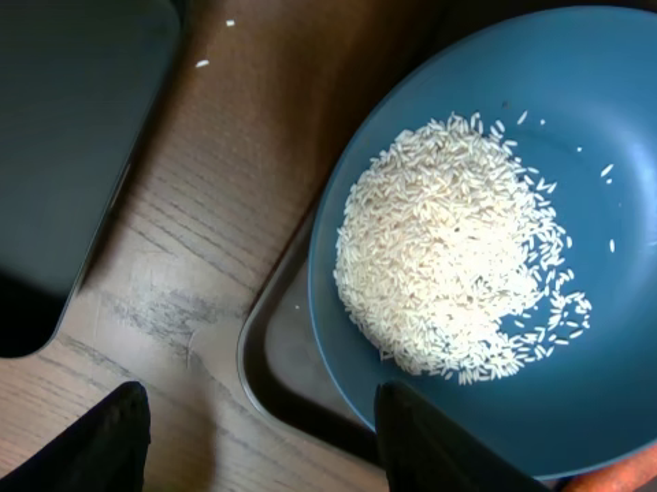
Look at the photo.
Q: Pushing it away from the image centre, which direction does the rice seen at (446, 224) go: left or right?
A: right
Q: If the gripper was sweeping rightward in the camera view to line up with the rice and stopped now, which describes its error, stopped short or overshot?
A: stopped short
